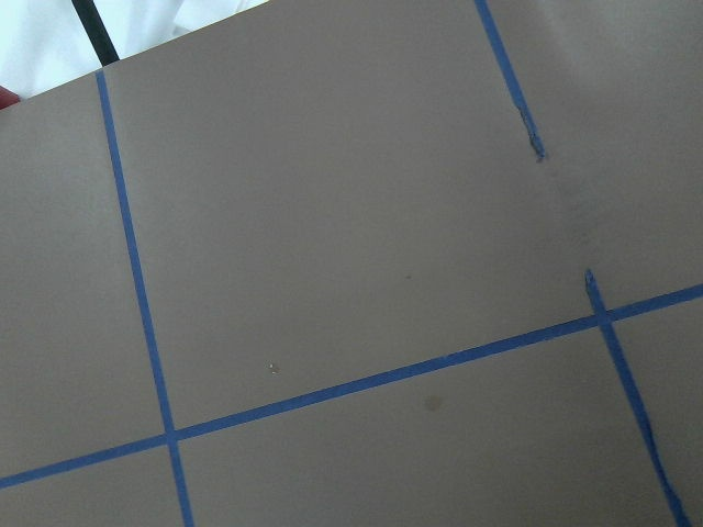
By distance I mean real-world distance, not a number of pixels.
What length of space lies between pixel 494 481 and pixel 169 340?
12.66 inches

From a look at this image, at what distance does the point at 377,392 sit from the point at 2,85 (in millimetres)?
669

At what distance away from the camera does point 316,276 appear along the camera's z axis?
0.48 meters

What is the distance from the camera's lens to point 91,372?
0.51 m

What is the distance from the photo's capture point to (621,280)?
42.3 cm

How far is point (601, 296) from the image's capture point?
1.392ft

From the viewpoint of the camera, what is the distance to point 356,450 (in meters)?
0.45

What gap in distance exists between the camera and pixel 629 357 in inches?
16.27

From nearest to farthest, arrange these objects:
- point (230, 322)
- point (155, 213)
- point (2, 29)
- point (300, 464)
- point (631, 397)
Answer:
1. point (631, 397)
2. point (300, 464)
3. point (230, 322)
4. point (155, 213)
5. point (2, 29)

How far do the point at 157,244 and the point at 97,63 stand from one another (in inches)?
13.04

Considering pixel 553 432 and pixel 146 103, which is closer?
pixel 553 432

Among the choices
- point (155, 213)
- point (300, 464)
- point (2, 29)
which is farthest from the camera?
point (2, 29)

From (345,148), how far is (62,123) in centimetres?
32.2

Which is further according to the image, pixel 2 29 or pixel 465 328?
pixel 2 29

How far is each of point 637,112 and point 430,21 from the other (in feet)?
0.68

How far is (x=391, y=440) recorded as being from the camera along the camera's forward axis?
1.449ft

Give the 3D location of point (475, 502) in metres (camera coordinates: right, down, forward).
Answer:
(0.101, 0.195, 0.421)

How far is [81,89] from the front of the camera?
22.04 inches

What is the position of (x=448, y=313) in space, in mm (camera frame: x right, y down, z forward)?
(85, 41, 447)

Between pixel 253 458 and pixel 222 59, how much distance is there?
0.40m

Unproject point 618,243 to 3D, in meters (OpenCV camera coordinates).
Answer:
(0.224, -0.020, 0.428)

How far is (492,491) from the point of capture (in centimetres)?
42.0

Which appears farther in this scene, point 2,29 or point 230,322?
point 2,29
